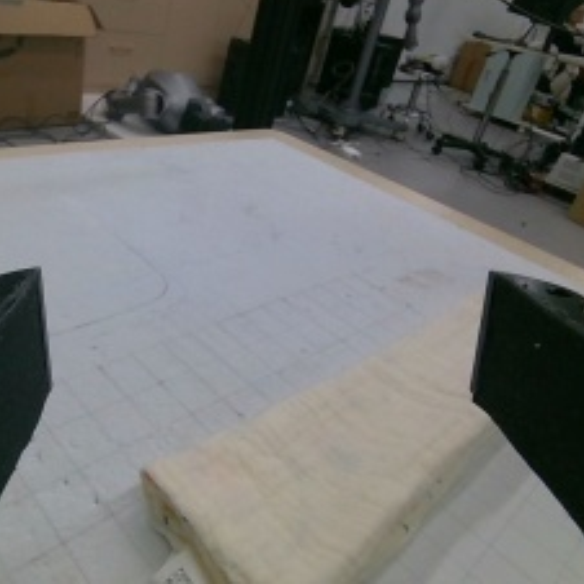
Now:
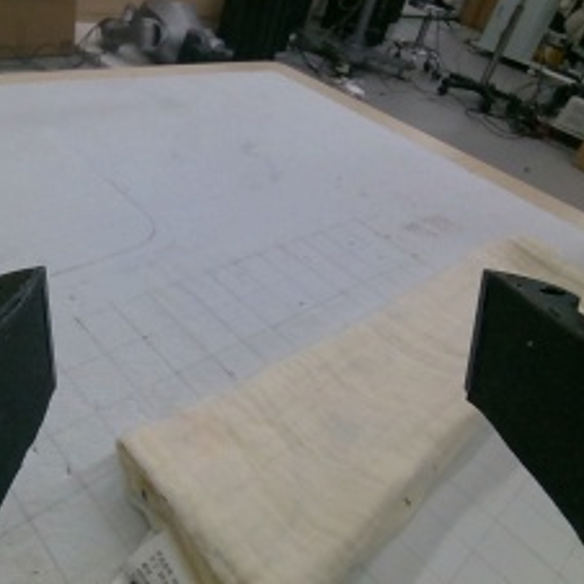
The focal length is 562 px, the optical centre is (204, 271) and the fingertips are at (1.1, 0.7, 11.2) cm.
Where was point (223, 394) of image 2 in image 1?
[234, 429]
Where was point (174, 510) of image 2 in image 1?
[194, 528]
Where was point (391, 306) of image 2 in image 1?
[386, 351]
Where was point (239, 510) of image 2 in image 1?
[251, 529]
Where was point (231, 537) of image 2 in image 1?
[245, 552]
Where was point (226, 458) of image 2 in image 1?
[238, 485]
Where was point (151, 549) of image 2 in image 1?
[173, 566]
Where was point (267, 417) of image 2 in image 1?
[274, 450]
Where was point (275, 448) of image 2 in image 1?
[282, 476]
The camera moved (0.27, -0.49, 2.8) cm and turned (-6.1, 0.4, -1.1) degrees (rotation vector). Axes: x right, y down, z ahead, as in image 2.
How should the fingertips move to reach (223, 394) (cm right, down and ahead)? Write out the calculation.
Match in image 1: (234, 429)
Lens distortion: small
Without the rotation = (234, 429) rotated by (6.1, -0.4, 1.1) degrees = (227, 367)
Parallax in y = 367 - 394 = -27 px
Pixels from centre = 367 - 271 = 96 px
Depth = (focal length × move down - pixels from centre × move ahead) / parallax = (562 × (-0.49) - 96 × 2.8) / (-27) = (-275.38 - 268.8) / (-27) = -544.18 / (-27) = 20.2 cm
Right of the camera = (x - centre x) × depth / focal length = (223 - 204) × 20.2 / 562 = 0.7 cm
Down from the camera = (y - centre y) × depth / focal length = (394 - 271) × 20.2 / 562 = 4.4 cm
Offset = (right, down, depth) - fingertips = (0.7, 4.4, 20.2) - (1.1, 0.7, 11.2) = (-0.4, 3.7, 9.0) cm
Would closing now pinch that exact spot? no
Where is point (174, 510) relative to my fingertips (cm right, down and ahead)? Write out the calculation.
Match in image 1: (194, 528)
Lens distortion: small
Without the rotation = (194, 528) rotated by (6.1, -0.4, 1.1) degrees = (186, 459)
Parallax in y = 459 - 510 = -51 px
Pixels from centre = 459 - 271 = 188 px
Depth = (focal length × move down - pixels from centre × move ahead) / parallax = (562 × (-0.49) - 188 × 2.8) / (-51) = (-275.38 - 526.4) / (-51) = -801.78 / (-51) = 15.7 cm
Right of the camera = (x - centre x) × depth / focal length = (174 - 204) × 15.7 / 562 = -0.8 cm
Down from the camera = (y - centre y) × depth / focal length = (510 - 271) × 15.7 / 562 = 6.7 cm
Offset = (right, down, depth) - fingertips = (-0.8, 6.7, 15.7) - (1.1, 0.7, 11.2) = (-1.9, 6.0, 4.5) cm
Would closing now pinch that exact spot? no
